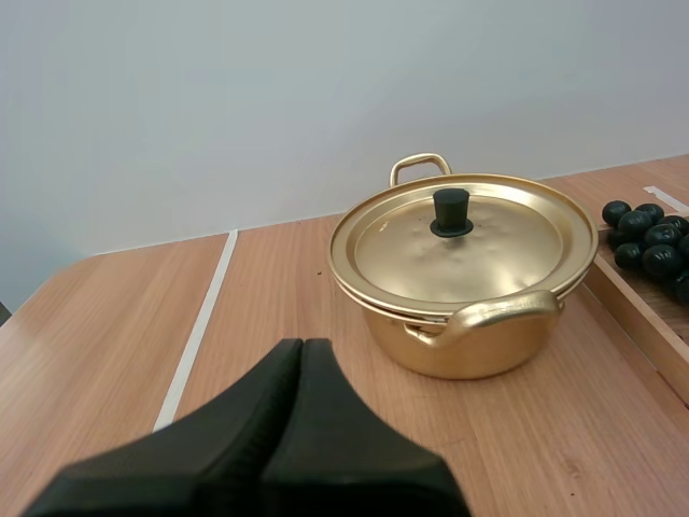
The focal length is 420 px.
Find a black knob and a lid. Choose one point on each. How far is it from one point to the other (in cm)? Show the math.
Black knob: at (450, 201), depth ≈ 25.9 cm
Lid: at (438, 245), depth ≈ 26.3 cm
Offset in the image plane ≈ 2.7 cm
Depth offset = 26.3 - 25.9 = 0.4 cm
Distance = √(offset in the image plane² + depth offset²) = √(2.7² + 0.4²) = 2.7 cm
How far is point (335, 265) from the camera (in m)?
0.269
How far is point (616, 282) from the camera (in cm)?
28.2
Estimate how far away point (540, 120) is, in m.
0.447
